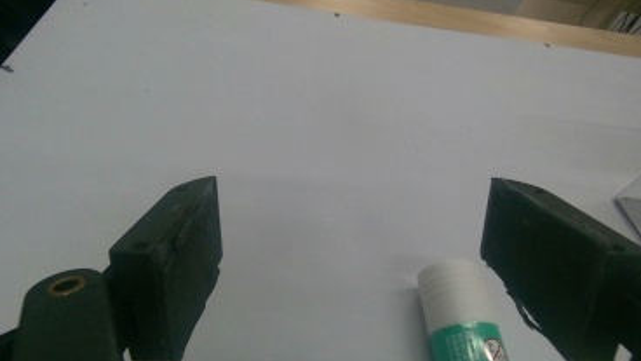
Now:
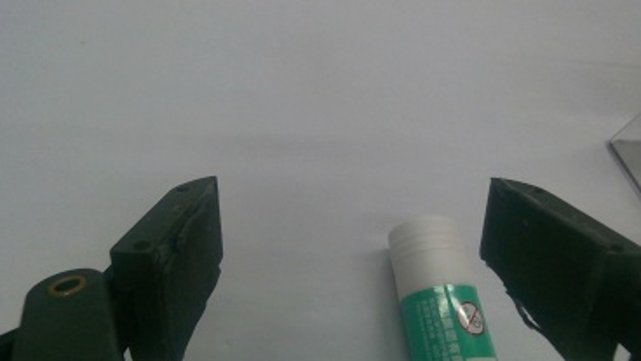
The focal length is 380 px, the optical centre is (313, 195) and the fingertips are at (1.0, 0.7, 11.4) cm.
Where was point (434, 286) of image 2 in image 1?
[462, 323]
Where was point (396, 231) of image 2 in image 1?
[425, 272]
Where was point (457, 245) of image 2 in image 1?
[480, 286]
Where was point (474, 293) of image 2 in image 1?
[497, 330]
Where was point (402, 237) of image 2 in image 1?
[431, 278]
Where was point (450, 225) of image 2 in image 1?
[473, 269]
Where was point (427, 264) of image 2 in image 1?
[454, 302]
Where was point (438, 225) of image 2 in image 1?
[463, 268]
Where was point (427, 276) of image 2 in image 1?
[455, 313]
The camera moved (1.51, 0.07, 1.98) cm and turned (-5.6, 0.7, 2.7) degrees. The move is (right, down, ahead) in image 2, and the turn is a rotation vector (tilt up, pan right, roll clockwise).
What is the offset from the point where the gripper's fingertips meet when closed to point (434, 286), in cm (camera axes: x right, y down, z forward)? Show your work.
Same point in image 1: (462, 323)
Lens distortion: small
Without the rotation = (462, 323) rotated by (5.6, -0.7, -2.7) degrees = (458, 276)
Shift in x = 458 - 434 = 24 px
Pixels from centre = 458 - 313 = 145 px
Depth = (focal length · move right - pixels from centre · move ahead) / shift = (380 · 1.51 - 145 · 1.98) / 24 = (573.8 - 287.1) / 24 = 286.7 / 24 = 11.9 cm
Right of the camera = (x - centre x) · depth / focal length = (434 - 313) · 11.9 / 380 = 3.8 cm
Down from the camera = (y - centre y) · depth / focal length = (286 - 195) · 11.9 / 380 = 2.8 cm
Offset = (right, down, depth) - fingertips = (3.8, 2.8, 11.9) - (1.0, 0.7, 11.4) = (2.8, 2.1, 0.5) cm
Is that point where the fingertips would close? no
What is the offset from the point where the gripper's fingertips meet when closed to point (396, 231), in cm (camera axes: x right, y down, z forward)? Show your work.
Same point in image 1: (425, 272)
Lens distortion: small
Without the rotation = (425, 272) rotated by (5.6, -0.7, -2.7) degrees = (421, 229)
Shift in x = 421 - 396 = 25 px
Pixels from centre = 421 - 313 = 108 px
Depth = (focal length · move right - pixels from centre · move ahead) / shift = (380 · 1.51 - 108 · 1.98) / 25 = (573.8 - 213.84) / 25 = 359.96 / 25 = 14.4 cm
Right of the camera = (x - centre x) · depth / focal length = (396 - 313) · 14.4 / 380 = 3.1 cm
Down from the camera = (y - centre y) · depth / focal length = (231 - 195) · 14.4 / 380 = 1.4 cm
Offset = (right, down, depth) - fingertips = (3.1, 1.4, 14.4) - (1.0, 0.7, 11.4) = (2.1, 0.7, 3.0) cm
Is that point where the fingertips would close? no
